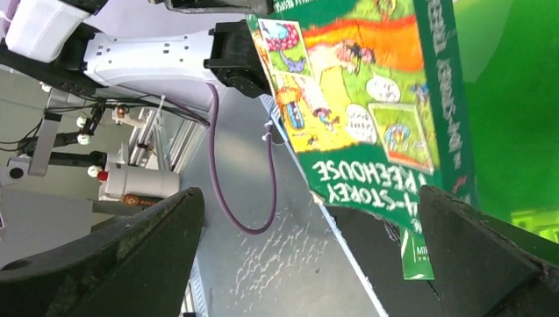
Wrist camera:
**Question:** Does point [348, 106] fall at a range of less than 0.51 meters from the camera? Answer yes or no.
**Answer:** Yes.

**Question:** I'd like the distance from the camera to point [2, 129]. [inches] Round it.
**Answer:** 86

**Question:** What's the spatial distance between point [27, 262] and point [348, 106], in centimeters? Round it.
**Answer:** 17

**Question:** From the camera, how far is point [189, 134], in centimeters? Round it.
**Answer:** 100

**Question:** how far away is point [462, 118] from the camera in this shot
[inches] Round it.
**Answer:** 7

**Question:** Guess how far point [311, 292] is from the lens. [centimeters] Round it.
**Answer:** 47

